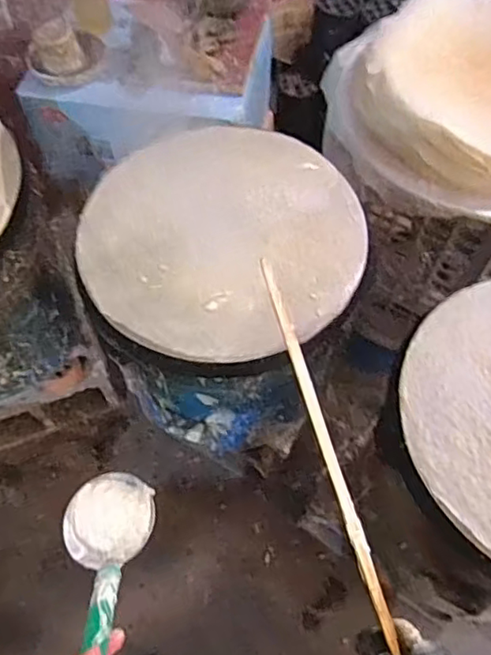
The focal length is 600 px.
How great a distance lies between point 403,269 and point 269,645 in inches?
34.98

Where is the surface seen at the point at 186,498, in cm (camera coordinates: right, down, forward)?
(-15.0, 43.0, 150.4)

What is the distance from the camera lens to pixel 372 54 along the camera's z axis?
0.95 metres

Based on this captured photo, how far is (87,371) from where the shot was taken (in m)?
1.40

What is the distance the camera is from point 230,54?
1039 mm

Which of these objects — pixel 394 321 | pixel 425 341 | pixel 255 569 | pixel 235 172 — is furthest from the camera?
pixel 255 569

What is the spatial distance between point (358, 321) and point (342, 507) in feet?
2.83

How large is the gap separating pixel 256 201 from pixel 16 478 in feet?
3.45

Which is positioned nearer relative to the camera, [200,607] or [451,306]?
[451,306]

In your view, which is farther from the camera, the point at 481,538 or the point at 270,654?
the point at 270,654

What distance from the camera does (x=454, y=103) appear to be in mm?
888

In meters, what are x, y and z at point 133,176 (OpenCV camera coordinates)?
(-0.166, -0.222, 0.872)

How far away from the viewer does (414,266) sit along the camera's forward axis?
1.10 meters

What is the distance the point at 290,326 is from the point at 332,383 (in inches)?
42.65

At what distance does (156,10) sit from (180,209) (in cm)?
44.0

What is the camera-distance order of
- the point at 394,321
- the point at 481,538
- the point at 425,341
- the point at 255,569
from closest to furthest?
the point at 481,538, the point at 425,341, the point at 394,321, the point at 255,569

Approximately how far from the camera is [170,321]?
2.444 ft

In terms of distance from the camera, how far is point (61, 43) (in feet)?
3.25

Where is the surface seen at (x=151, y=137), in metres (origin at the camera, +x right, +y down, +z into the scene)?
(-0.167, -0.335, 1.049)

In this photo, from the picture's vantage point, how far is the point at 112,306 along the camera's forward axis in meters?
0.75

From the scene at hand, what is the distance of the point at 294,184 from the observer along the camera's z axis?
84.4 cm

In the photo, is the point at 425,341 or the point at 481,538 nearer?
the point at 481,538

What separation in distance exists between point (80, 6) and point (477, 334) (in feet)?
2.96
